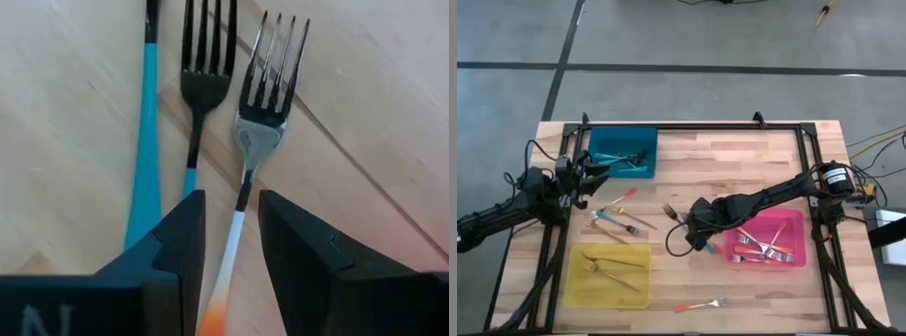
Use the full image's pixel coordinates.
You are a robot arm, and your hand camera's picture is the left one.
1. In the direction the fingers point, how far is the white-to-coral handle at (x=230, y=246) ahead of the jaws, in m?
0.029 meters in the pointing direction.
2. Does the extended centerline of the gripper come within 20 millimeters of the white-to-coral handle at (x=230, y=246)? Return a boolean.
False
